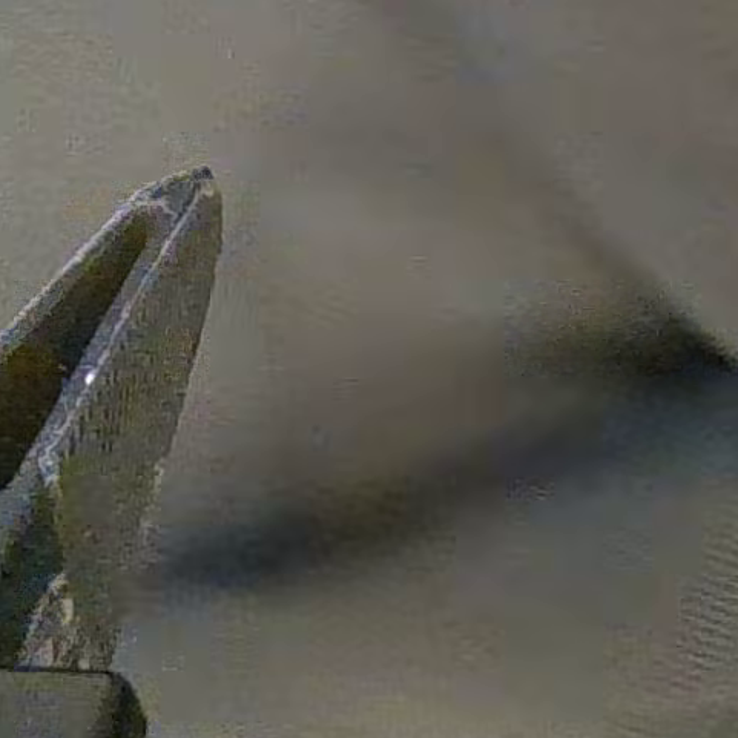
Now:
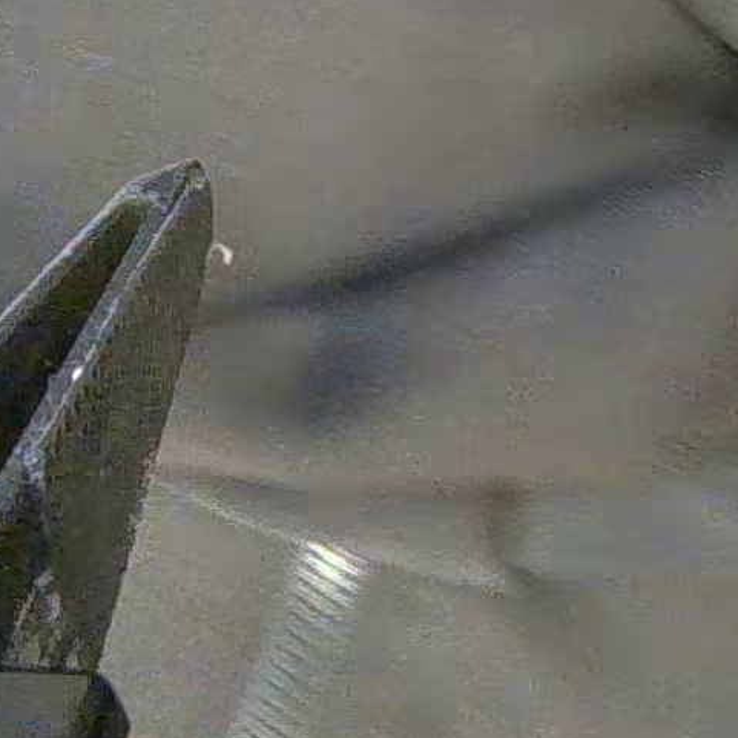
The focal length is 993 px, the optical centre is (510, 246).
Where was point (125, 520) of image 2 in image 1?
on the gripper
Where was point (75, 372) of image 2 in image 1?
on the gripper
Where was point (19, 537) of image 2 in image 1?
on the gripper
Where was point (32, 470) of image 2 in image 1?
on the gripper
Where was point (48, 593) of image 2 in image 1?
on the gripper
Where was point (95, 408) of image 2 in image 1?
on the gripper
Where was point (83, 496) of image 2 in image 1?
on the gripper
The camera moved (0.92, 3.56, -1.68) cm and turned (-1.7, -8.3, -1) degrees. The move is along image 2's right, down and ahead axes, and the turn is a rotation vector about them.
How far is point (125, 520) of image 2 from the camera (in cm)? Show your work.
Match in image 1: it moves with the camera, so can't triangulate
Depth by eye ≈ 9.1 cm
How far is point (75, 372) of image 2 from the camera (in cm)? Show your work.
Match in image 1: it moves with the camera, so can't triangulate
Depth by eye ≈ 8.1 cm
